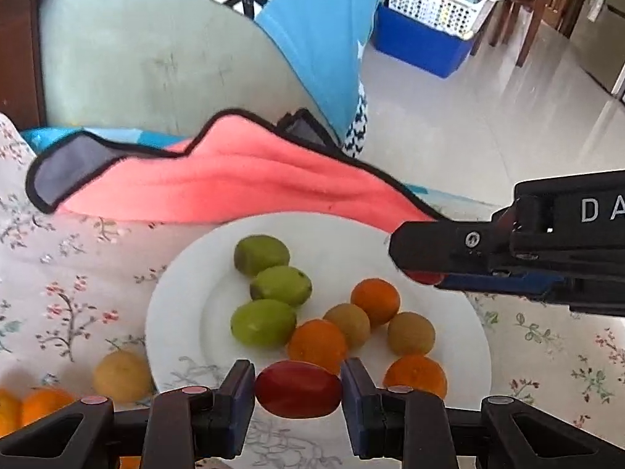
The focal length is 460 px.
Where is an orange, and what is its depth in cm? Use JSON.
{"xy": [319, 340], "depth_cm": 23.4}
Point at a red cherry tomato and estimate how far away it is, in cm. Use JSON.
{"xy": [295, 391], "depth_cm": 13.3}
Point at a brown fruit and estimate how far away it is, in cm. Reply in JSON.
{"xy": [350, 318], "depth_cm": 25.3}
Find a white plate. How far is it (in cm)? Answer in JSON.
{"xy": [192, 346], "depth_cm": 24.3}
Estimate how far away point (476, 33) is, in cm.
152.3
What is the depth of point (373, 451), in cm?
9.8
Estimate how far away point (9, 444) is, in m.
0.07
